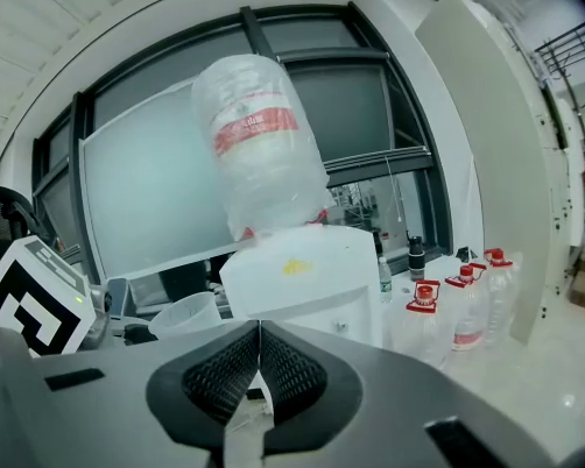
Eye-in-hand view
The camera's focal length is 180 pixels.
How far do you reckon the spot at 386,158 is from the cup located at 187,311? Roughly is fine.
roughly 118 centimetres
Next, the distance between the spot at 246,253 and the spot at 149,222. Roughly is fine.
roughly 101 centimetres
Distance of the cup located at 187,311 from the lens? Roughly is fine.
roughly 16 centimetres
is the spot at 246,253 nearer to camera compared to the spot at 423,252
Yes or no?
yes
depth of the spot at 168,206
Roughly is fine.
roughly 93 centimetres
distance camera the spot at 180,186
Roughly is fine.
roughly 93 centimetres
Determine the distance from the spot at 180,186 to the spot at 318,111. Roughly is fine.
roughly 103 centimetres
